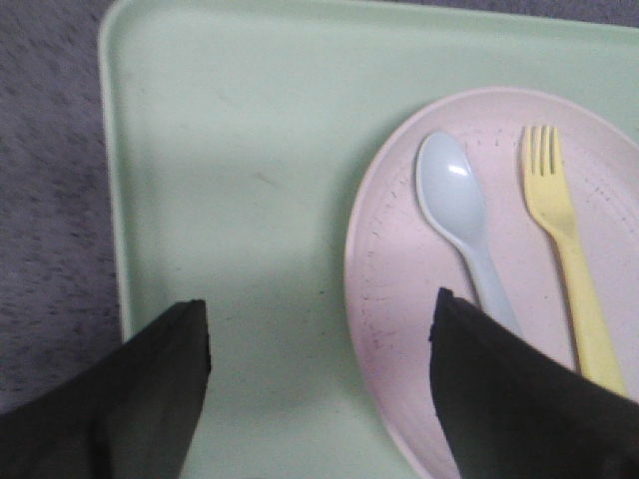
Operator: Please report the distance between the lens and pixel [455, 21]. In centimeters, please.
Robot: 26.8 cm.
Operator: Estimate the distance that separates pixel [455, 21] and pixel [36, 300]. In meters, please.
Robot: 0.241 m.
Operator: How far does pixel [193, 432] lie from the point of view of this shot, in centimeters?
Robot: 10.4 cm.
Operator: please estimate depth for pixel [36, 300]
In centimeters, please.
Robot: 18.2 cm.
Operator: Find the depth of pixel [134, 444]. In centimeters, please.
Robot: 7.7 cm.
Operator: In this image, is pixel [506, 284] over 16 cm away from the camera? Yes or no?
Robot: Yes.
